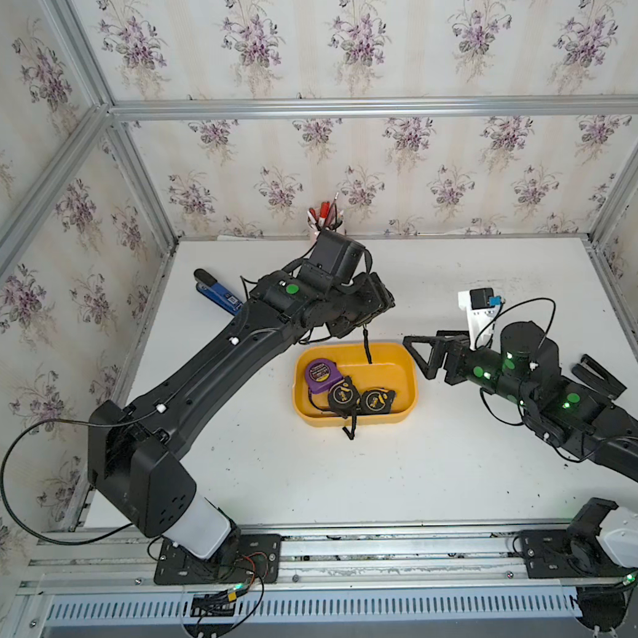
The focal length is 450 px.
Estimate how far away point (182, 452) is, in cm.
44.6
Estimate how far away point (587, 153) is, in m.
1.089
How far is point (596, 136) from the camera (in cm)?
105.3
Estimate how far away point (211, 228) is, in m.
1.237
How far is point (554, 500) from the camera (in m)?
0.811
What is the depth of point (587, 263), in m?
1.193
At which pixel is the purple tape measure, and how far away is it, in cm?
(319, 373), 93.4 cm
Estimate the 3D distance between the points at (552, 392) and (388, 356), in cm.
44.2
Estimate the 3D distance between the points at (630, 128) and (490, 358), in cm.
72.5
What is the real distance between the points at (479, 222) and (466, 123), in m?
0.302
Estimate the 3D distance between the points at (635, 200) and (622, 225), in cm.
8.3
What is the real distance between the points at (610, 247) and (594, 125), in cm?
36.2
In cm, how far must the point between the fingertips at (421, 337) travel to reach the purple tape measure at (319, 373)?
28.2
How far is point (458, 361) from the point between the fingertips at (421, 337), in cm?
10.8
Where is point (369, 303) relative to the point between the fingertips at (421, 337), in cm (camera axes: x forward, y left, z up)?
-6.1, 8.7, 5.9
